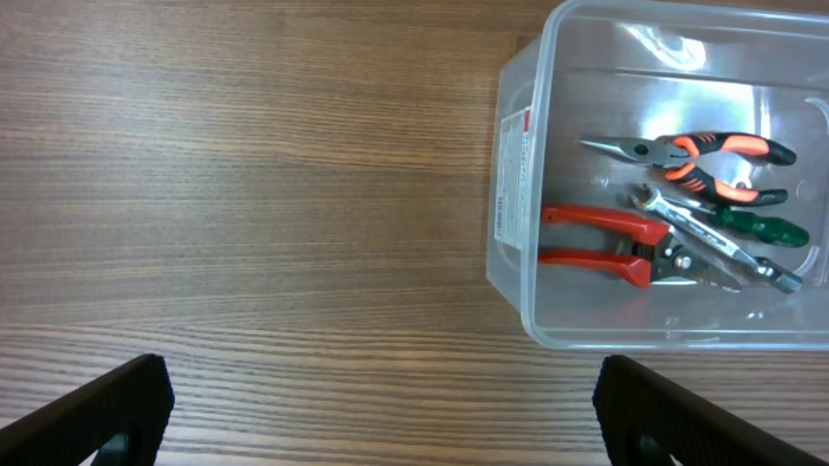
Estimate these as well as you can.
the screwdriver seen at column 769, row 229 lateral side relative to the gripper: right
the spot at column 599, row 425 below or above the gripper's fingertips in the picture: below
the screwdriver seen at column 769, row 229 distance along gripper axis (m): 0.234
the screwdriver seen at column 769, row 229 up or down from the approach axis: down
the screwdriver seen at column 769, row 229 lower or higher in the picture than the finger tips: higher
